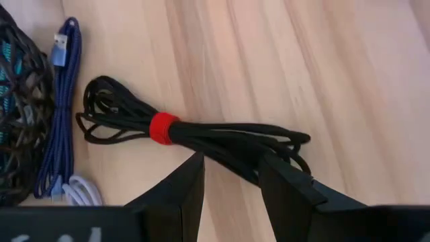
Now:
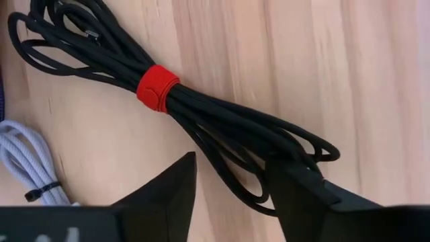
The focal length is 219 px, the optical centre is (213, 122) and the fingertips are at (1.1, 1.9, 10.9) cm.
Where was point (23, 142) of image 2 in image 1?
[84, 192]
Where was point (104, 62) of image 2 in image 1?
[127, 125]
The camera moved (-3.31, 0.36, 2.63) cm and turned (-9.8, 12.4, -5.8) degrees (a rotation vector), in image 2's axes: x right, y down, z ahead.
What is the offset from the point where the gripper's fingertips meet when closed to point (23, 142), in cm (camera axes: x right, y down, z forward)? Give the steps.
Same point in image 1: (84, 192)
Lens distortion: small, but the parallax is too slight for a reliable depth
Depth by eye ~ 14.8 cm
Right of the camera ~ -13.0 cm
Down from the camera ~ 1.4 cm
Offset = (right, down, depth) - fingertips = (-13.0, 1.4, 14.8) - (1.1, 1.9, 10.9) = (-14.1, -0.5, 3.9) cm
Between the fingers? no
